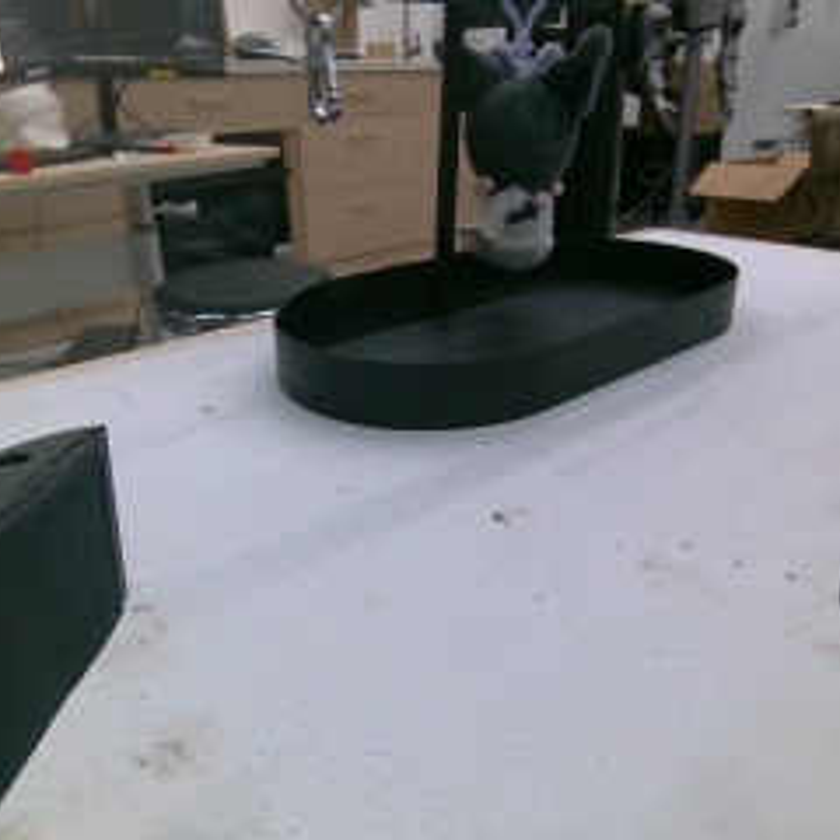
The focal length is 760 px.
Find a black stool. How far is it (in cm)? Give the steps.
Position in the image: (218, 295)
Endpoints: (157, 310), (320, 270)
Apparent size = sqrt((320 - 157)**2 + (310 - 270)**2) = 168 px
Actual size ~ 29.9 cm
Depth = focal length * actual size / apparent size = 760 * 29.9 / 168 = 135.3 cm
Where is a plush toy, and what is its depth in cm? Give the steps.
Position in the image: (526, 89)
Endpoints: (477, 255), (539, 51)
Apparent size = sqrt((539 - 477)**2 + (255 - 51)**2) = 213 px
Actual size ~ 11.6 cm
Depth = focal length * actual size / apparent size = 760 * 11.6 / 213 = 41.4 cm
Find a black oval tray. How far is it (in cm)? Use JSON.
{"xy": [425, 344], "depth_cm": 41.9}
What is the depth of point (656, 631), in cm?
20.0
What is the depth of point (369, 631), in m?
0.20
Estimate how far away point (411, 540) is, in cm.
24.1
